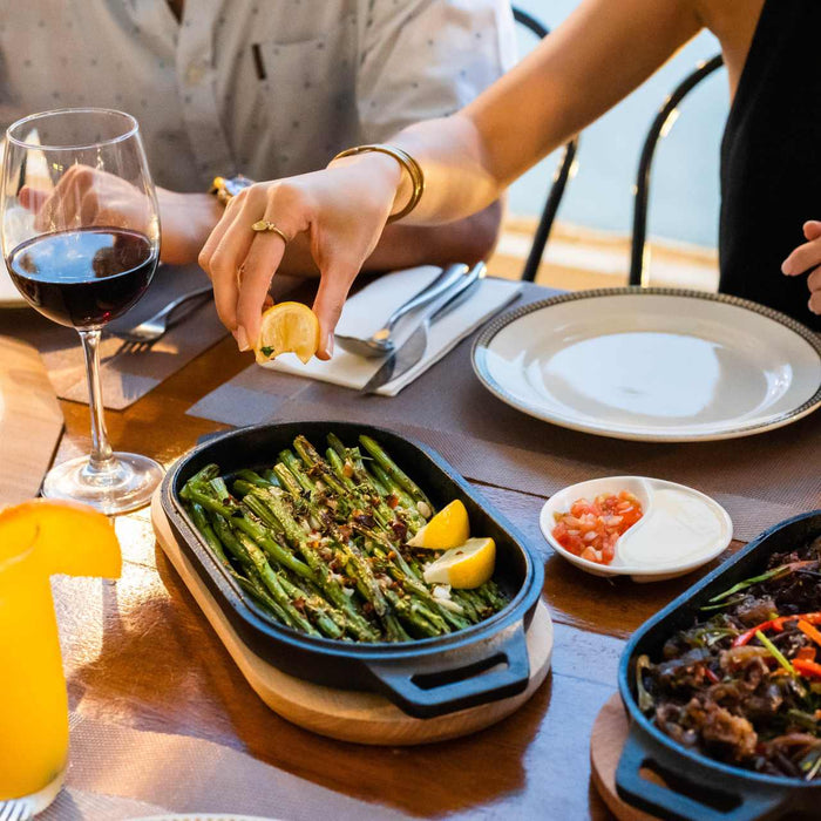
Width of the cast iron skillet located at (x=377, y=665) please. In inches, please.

Approximately 5.2 in.

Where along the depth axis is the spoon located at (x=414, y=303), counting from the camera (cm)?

It's roughly 122.2 cm from the lens.

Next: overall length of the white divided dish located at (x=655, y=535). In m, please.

Roughly 0.116 m at its longest.

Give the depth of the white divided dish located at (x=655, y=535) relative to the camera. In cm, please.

I'd estimate 94.5 cm.

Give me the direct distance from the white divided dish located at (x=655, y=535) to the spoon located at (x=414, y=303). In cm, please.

About 35.0 cm.

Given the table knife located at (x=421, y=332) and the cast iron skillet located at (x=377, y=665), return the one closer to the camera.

The cast iron skillet, by the look of it.

